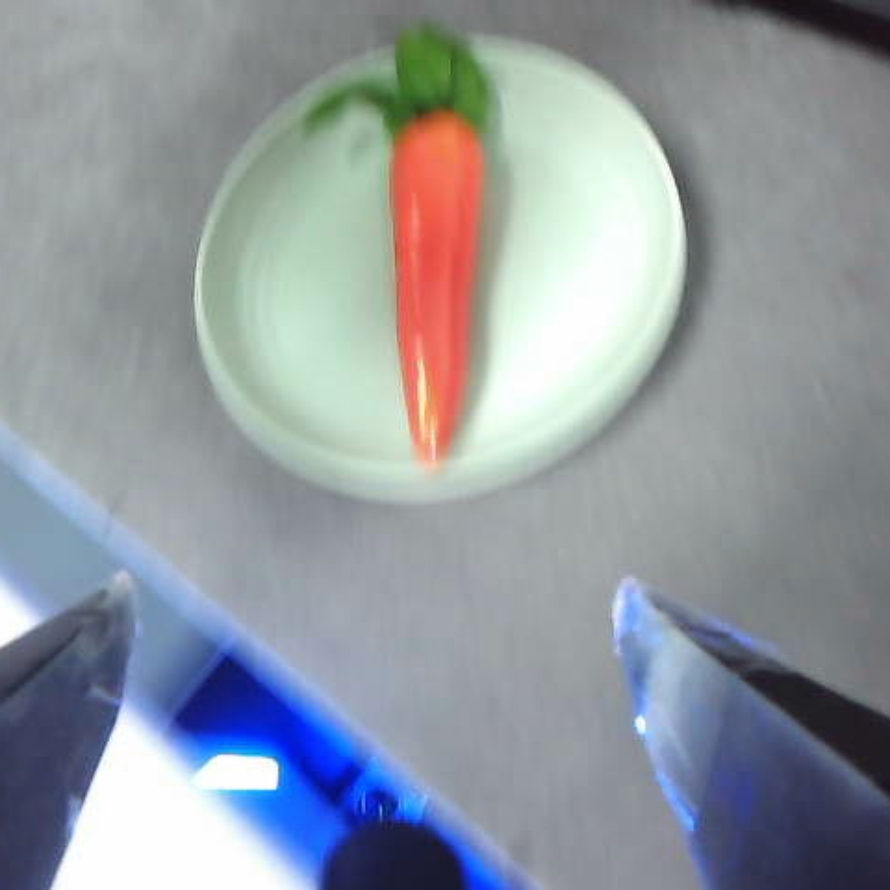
- If the robot shifts sideways to the camera's right, does it go toward or away from the green plate at (581, 230)?
= toward
- Which thirds line could the green plate at (581, 230) reach without crossing the centre of the frame: left or right?
= right
